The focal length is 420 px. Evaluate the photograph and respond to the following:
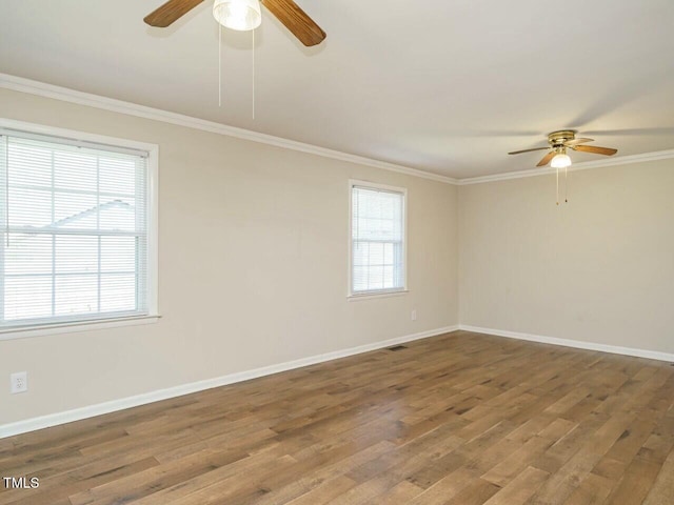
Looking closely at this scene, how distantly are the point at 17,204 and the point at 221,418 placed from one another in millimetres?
2122

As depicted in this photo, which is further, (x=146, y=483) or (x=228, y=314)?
(x=228, y=314)

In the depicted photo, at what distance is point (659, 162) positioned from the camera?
4.97 m

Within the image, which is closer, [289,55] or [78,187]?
[289,55]

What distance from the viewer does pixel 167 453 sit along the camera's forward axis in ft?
8.58

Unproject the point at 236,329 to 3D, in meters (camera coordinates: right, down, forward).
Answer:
(-0.98, 0.76, 4.07)

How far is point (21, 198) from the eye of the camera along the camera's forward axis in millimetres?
2949

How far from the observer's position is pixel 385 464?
250 centimetres

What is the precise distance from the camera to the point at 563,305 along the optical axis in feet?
18.9

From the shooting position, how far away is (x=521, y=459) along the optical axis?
2.58m

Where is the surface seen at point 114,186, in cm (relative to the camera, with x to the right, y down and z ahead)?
(-180, -53, 337)

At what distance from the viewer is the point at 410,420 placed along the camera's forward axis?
3164 millimetres

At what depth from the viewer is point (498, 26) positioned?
7.16 feet

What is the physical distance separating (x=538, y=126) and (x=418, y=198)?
2.38 meters

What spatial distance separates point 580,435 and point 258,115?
3.52 meters

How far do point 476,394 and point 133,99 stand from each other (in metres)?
3.82

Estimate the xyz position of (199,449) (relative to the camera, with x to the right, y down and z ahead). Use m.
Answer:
(-0.88, 1.27, 2.67)

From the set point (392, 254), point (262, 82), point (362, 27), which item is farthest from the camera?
point (392, 254)

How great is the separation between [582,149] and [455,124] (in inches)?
55.0

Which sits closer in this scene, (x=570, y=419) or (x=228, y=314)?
(x=570, y=419)

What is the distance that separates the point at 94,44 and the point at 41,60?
494 mm

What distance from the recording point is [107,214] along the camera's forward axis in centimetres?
332

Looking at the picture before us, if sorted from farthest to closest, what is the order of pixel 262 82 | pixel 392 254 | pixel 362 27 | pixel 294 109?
1. pixel 392 254
2. pixel 294 109
3. pixel 262 82
4. pixel 362 27
